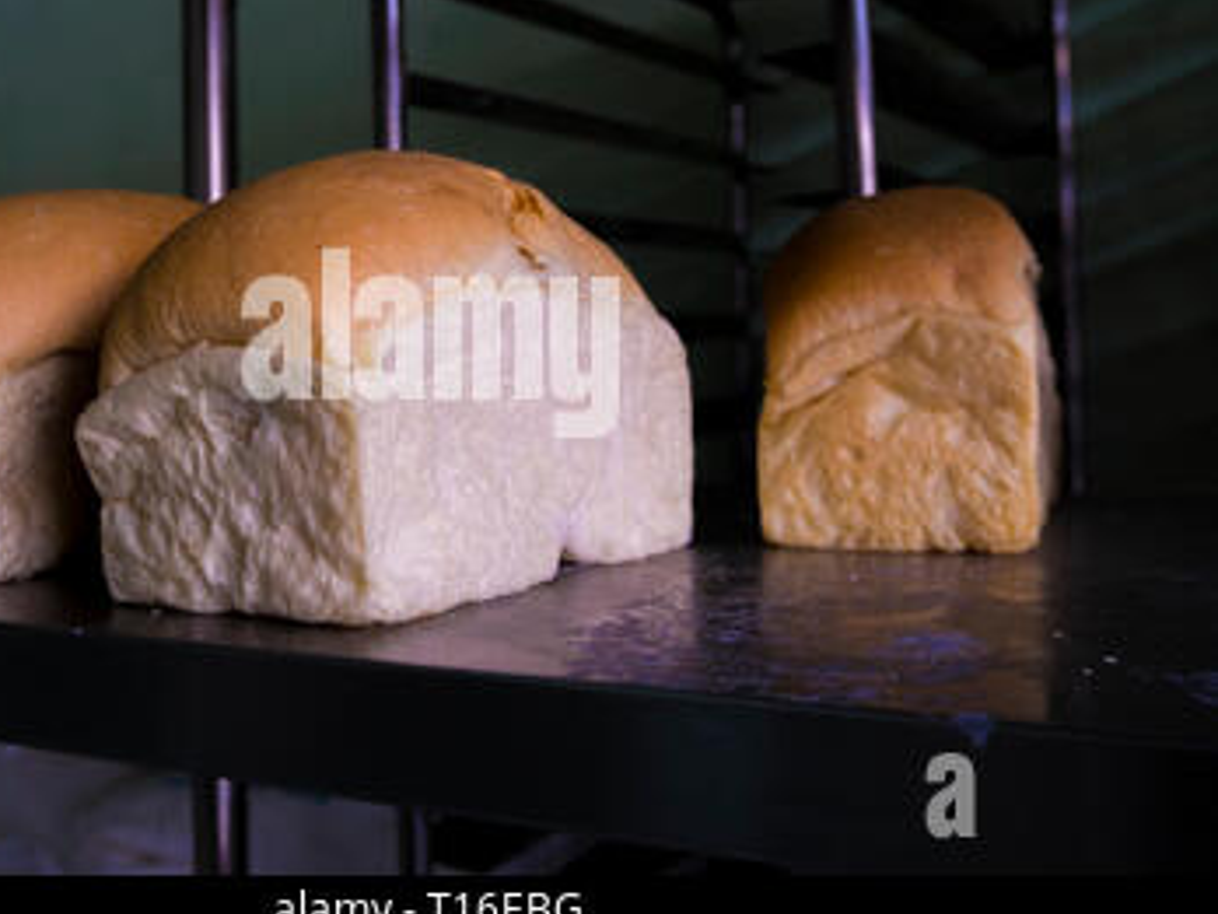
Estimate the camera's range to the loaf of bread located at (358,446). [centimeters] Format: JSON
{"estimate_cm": 68.3}
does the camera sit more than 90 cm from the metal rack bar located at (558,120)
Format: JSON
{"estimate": true}
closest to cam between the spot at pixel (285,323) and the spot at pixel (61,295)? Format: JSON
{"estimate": "spot at pixel (285,323)"}
